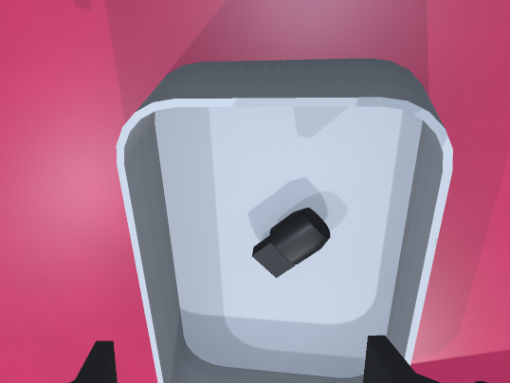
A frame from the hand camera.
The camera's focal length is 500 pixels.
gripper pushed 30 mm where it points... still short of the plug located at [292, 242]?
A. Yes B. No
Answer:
A
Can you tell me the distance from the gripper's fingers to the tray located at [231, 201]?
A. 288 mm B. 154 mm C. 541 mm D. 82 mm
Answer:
D
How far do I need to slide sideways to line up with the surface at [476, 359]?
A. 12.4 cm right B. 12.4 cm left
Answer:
A
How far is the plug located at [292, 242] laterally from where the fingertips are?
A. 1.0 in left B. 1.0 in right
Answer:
B
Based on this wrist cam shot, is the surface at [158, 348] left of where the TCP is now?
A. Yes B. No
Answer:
A
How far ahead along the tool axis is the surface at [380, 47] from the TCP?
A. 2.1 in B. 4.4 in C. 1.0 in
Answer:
A
